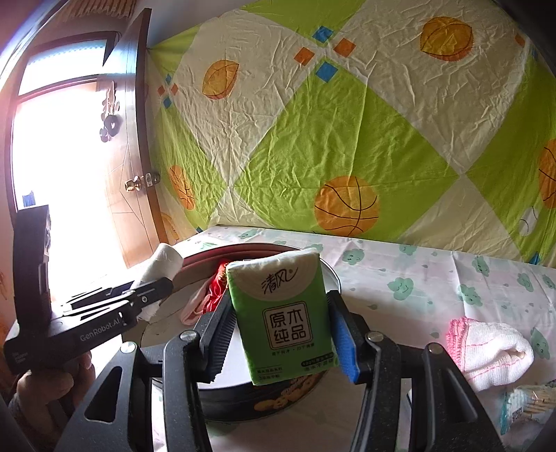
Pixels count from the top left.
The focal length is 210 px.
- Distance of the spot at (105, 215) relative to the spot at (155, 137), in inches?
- 39.9 in
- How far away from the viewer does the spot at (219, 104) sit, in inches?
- 18.6 in
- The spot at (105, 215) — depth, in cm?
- 119.8 cm
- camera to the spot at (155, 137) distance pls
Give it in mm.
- 657 mm
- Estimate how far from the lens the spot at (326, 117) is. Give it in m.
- 0.368 m
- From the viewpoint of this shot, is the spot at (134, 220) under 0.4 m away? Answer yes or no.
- No
